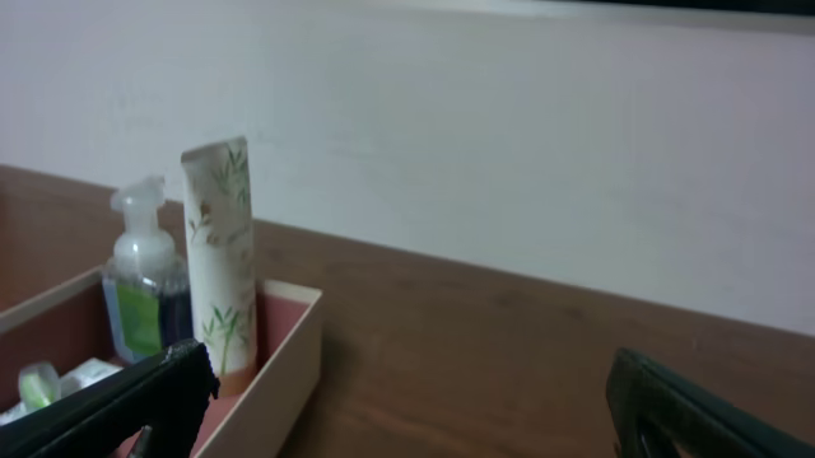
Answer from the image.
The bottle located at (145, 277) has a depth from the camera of 32 centimeters.
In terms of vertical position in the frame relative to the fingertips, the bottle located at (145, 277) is further up.
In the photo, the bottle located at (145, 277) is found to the left of the gripper.
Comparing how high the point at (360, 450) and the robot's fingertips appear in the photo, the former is lower.
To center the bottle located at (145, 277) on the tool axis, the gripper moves 20 centimeters left and 10 centimeters down.
